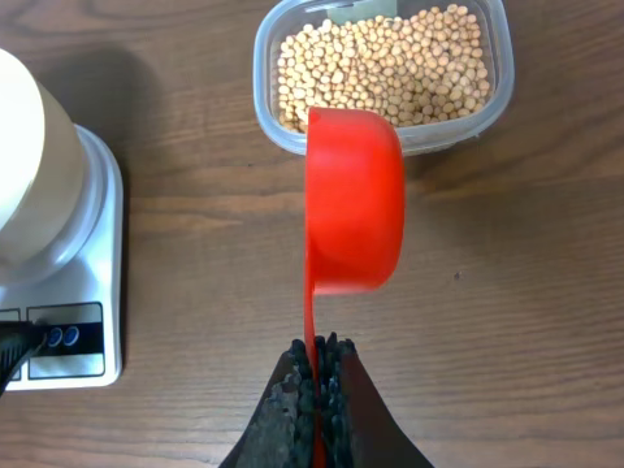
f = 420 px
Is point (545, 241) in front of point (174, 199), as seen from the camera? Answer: yes
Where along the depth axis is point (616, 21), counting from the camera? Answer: Point (616, 21) sits about 31.6 centimeters away.
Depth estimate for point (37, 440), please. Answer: 32.4 centimeters, roughly.
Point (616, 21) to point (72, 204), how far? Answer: My estimate is 42.5 centimeters.
